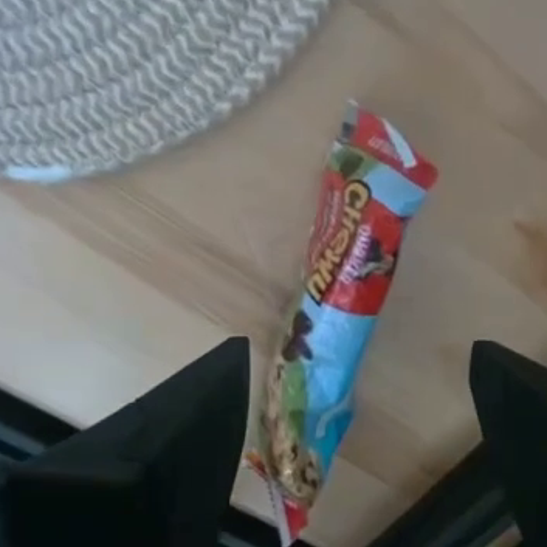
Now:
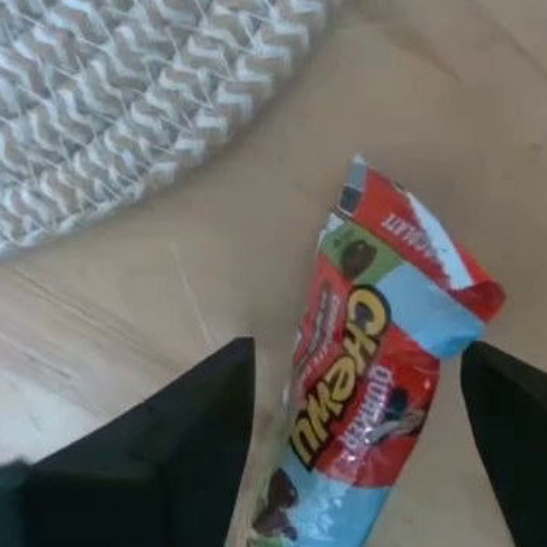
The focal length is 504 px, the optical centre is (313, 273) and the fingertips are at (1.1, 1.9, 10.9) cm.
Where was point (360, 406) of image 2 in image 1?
[352, 254]
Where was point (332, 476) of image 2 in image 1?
[334, 307]
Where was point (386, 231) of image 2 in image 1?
[370, 147]
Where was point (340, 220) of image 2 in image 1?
[340, 145]
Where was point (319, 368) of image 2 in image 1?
[326, 239]
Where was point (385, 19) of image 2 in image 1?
[368, 6]
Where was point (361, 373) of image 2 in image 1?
[352, 233]
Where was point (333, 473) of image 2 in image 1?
[335, 304]
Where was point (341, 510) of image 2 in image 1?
[341, 333]
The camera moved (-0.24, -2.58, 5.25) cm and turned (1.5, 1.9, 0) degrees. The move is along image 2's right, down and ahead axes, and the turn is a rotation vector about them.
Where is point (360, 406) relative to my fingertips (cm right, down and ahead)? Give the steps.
In image 1: (352, 254)
Lens distortion: small
Without the rotation = (352, 254) rotated by (-1.5, -1.9, 0) degrees = (335, 267)
Disparity in y = 267 - 406 = -139 px
Pixels from centre = 267 - 273 = -6 px
Depth = (focal length * move down - pixels from centre * move ahead) / disparity = (504 * (-2.58) - (-6) * 5.25) / (-139) = (-1300.32 - (-31.5)) / (-139) = -1268.82 / (-139) = 9.1 cm
Right of the camera = (x - centre x) * depth / focal length = (360 - 313) * 9.1 / 504 = 0.8 cm
Down from the camera = (y - centre y) * depth / focal length = (406 - 273) * 9.1 / 504 = 2.4 cm
From the fingertips = (right, down, depth) - fingertips = (0.8, 2.4, 9.1) - (1.1, 1.9, 10.9) = (-0.3, 0.5, -1.8) cm
If I closed now, would that point be between the fingertips? yes
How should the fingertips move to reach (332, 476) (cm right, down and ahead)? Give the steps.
In image 1: (334, 307)
Lens distortion: small
Without the rotation = (334, 307) rotated by (-1.5, -1.9, 0) degrees = (317, 320)
Disparity in y = 320 - 476 = -156 px
Pixels from centre = 320 - 273 = 47 px
Depth = (focal length * move down - pixels from centre * move ahead) / disparity = (504 * (-2.58) - 47 * 5.25) / (-156) = (-1300.32 - 246.75) / (-156) = -1547.07 / (-156) = 9.9 cm
Right of the camera = (x - centre x) * depth / focal length = (332 - 313) * 9.9 / 504 = 0.4 cm
Down from the camera = (y - centre y) * depth / focal length = (476 - 273) * 9.9 / 504 = 4.0 cm
From the fingertips = (right, down, depth) - fingertips = (0.4, 4.0, 9.9) - (1.1, 1.9, 10.9) = (-0.7, 2.1, -1.0) cm
If I closed now, would that point be between the fingertips? maybe
